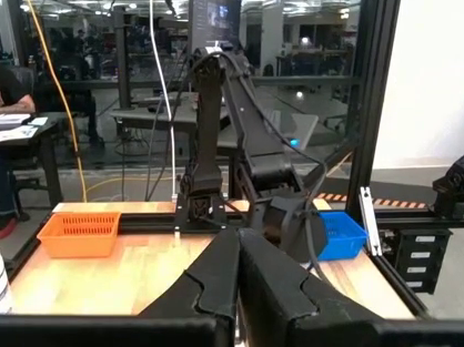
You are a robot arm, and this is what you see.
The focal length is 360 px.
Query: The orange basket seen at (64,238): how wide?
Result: 15.8 centimeters.
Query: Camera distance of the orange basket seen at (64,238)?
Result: 72.9 centimeters.
